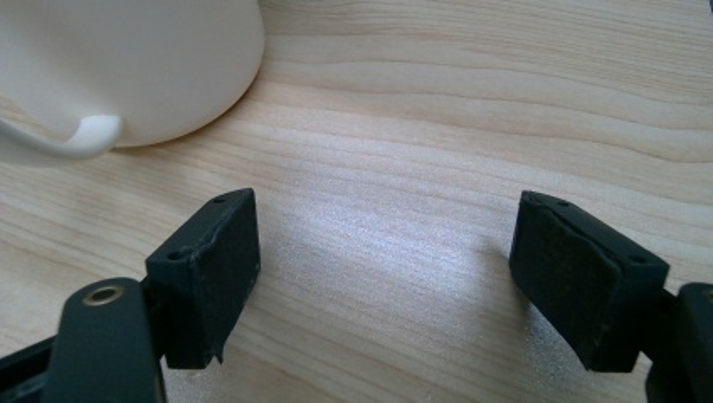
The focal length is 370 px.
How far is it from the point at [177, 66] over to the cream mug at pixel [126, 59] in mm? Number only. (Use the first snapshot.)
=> 12
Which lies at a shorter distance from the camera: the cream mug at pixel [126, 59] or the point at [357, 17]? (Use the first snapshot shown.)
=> cream mug at pixel [126, 59]
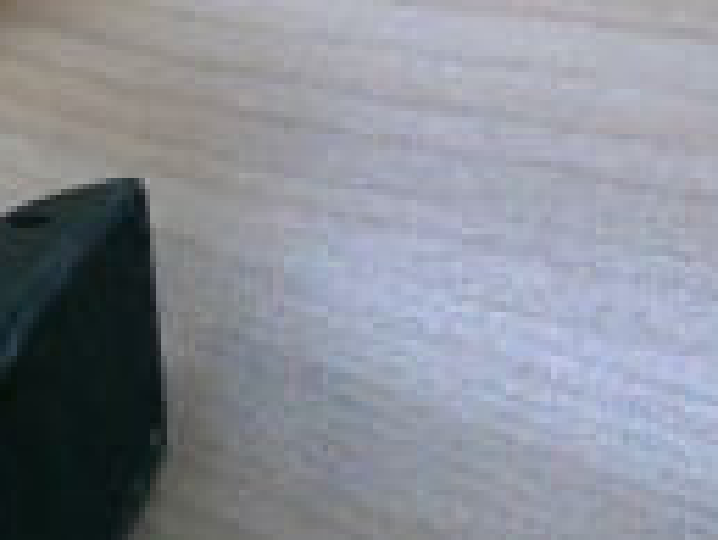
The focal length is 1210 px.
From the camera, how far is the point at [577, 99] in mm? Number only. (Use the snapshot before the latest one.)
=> 134
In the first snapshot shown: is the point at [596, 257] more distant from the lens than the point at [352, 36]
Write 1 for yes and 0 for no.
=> 0
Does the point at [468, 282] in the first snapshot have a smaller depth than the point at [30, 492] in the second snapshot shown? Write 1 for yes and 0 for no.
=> 0
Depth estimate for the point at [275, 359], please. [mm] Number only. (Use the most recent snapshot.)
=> 109
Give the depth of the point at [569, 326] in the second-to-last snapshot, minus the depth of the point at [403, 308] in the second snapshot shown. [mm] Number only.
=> -39
